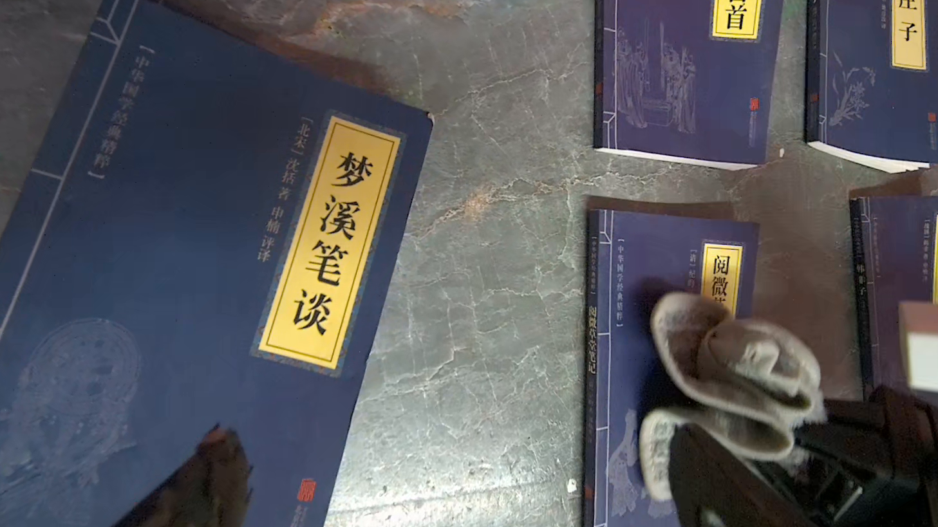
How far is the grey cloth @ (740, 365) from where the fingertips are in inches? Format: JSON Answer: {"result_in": 8.4}
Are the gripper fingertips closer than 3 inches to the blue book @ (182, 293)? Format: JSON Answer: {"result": false}
